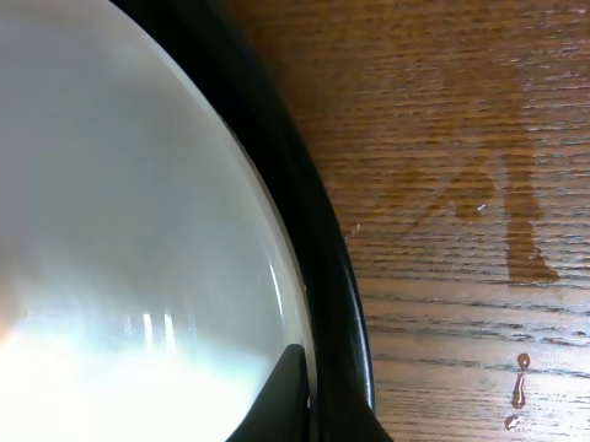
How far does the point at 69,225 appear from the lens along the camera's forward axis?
0.121 m

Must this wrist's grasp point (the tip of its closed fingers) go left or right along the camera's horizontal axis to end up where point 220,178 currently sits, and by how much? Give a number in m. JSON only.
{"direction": "left", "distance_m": 0.024}

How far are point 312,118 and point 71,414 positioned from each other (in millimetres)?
129

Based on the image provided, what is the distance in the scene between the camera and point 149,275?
12.0 cm

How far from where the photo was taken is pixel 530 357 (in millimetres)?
117

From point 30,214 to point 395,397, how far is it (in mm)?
128

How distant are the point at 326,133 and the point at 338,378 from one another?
6.7cm

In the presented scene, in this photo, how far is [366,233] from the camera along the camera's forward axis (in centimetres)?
11.9

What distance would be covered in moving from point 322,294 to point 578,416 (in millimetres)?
89

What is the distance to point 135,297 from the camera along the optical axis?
4.85 inches

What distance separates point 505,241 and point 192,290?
9.1cm

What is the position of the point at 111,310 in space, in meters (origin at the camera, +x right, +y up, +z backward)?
(-0.057, -0.028, -0.126)

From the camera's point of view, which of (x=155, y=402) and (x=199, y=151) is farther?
(x=155, y=402)

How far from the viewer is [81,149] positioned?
114 mm

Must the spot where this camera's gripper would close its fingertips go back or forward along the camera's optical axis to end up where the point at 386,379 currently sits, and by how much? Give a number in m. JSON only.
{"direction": "forward", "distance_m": 0.033}

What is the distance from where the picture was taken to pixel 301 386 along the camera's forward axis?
7.5 centimetres

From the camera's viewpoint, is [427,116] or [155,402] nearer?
[427,116]

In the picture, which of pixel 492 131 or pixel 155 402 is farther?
pixel 155 402

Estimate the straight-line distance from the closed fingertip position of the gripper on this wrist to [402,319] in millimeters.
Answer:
41

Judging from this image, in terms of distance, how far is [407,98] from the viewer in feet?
0.347

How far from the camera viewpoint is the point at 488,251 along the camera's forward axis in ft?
0.370

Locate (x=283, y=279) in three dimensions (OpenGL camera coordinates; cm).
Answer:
(-0.3, -1.6, -11.2)

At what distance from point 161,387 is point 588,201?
137 millimetres

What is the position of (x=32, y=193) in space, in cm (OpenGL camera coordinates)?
(-7.8, 0.8, -12.1)

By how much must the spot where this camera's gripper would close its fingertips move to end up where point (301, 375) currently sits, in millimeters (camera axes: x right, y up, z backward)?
(-2, 4, 17)
